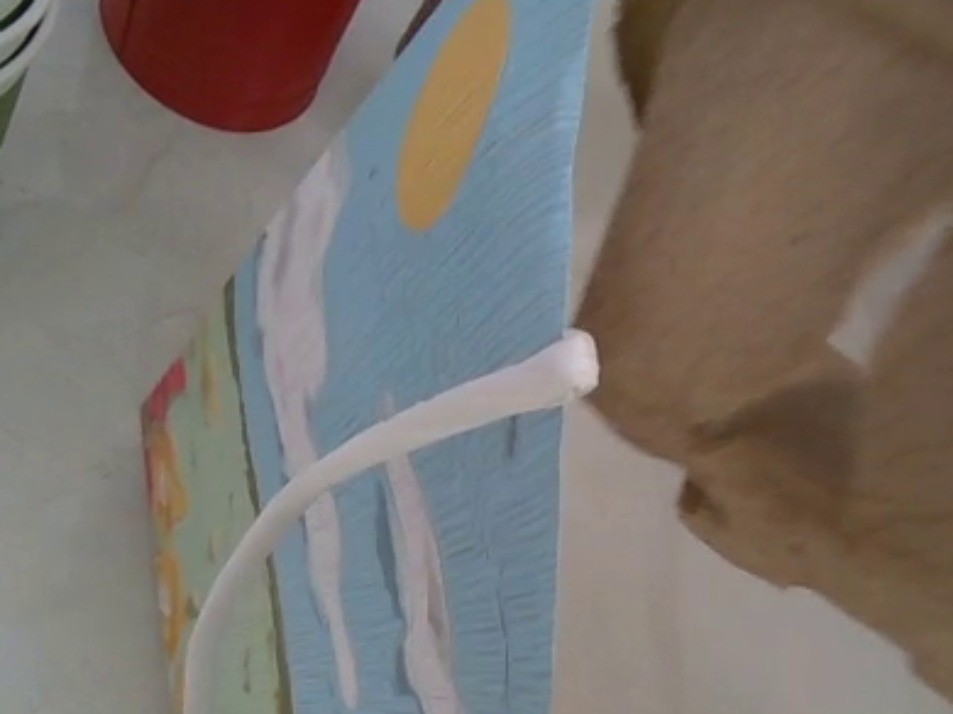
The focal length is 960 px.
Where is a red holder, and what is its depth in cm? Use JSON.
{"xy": [228, 1], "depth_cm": 33.0}
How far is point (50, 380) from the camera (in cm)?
33.4
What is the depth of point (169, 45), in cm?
35.6
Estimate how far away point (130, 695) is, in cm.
32.2
